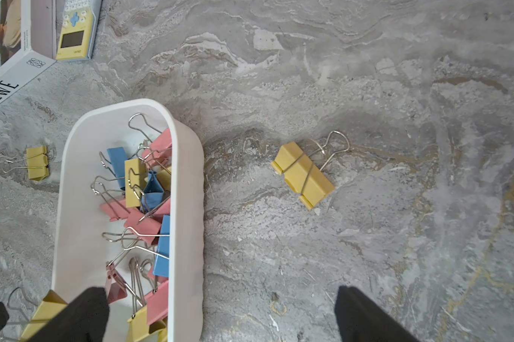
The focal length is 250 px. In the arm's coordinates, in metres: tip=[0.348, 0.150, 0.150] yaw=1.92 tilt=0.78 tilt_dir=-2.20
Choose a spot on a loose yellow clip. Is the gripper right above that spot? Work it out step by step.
Loose yellow clip: pixel (301, 174)
Where the gripper would land: (303, 244)
Error right in the image ≈ 0.005 m
Error up in the image ≈ 0.056 m
Image right, in the arm's axes = (cos(yaw), sin(yaw)) = (cos(1.92), sin(1.92)) = (-0.342, 0.940)
Image up, in the arm's axes = (-sin(yaw), cos(yaw)) = (-0.940, -0.342)
Move = error right × image right + error up × image up = 0.005 × (-0.342, 0.940) + 0.056 × (-0.940, -0.342) = (-0.054, -0.014) m
Goal = tip + move = (0.348, 0.150) + (-0.054, -0.014) = (0.294, 0.136) m
Distance to move = √((-0.054)² + (-0.014)²) = 0.056 m
Lined up (within 0.02 m)? 0.056 ≥ 0.02, so no
